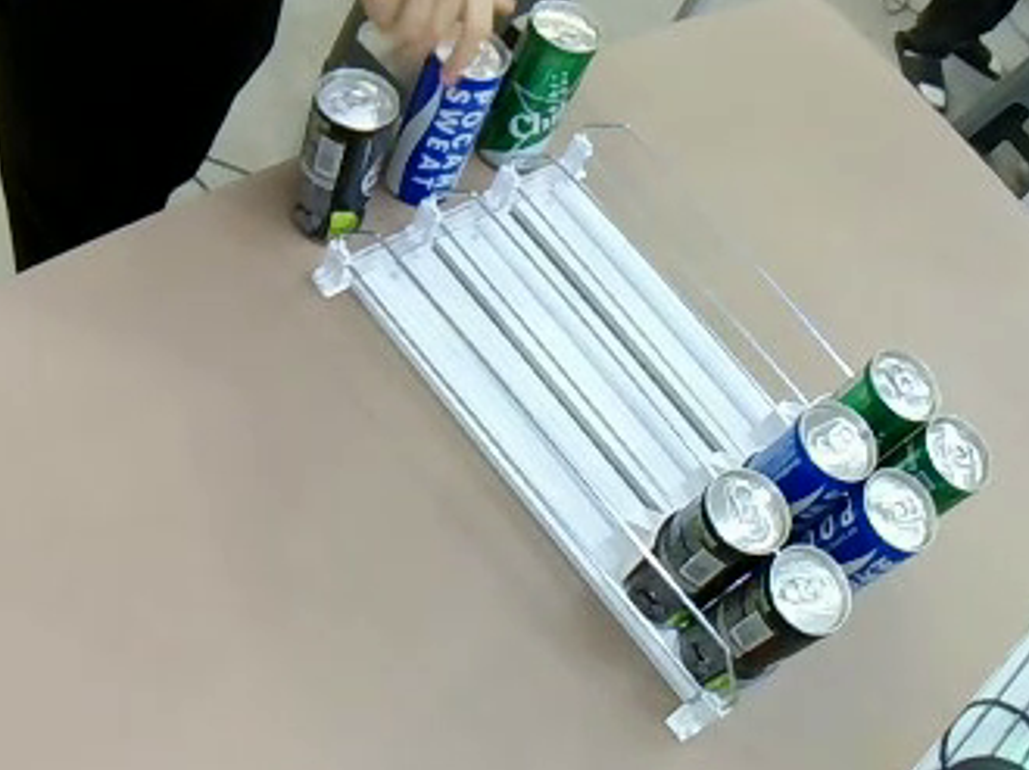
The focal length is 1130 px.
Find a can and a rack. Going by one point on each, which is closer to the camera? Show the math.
Can: pixel (353, 113), depth ~ 64.8 cm
Rack: pixel (562, 303), depth ~ 77.6 cm
Compare the depths: 64.8 < 77.6
Answer: can
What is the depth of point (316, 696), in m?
0.607
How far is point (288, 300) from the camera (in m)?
0.706
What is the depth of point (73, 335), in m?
0.643
